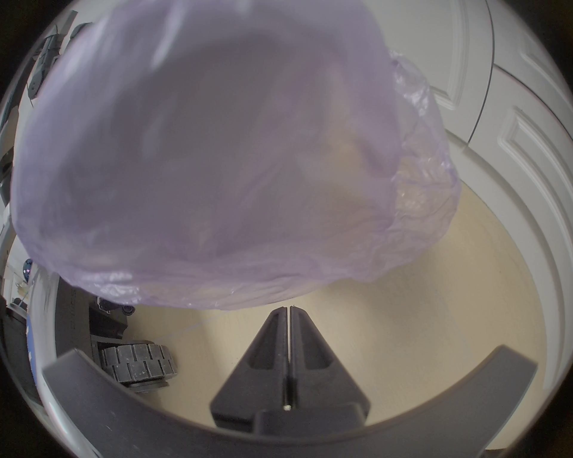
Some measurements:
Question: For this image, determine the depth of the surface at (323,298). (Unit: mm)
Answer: 198mm.

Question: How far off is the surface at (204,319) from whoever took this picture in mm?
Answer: 216mm.

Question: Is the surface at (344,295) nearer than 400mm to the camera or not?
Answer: Yes.

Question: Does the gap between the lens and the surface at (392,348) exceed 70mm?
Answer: Yes.

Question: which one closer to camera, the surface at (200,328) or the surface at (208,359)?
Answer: The surface at (208,359).

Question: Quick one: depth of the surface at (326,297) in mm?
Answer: 197mm.

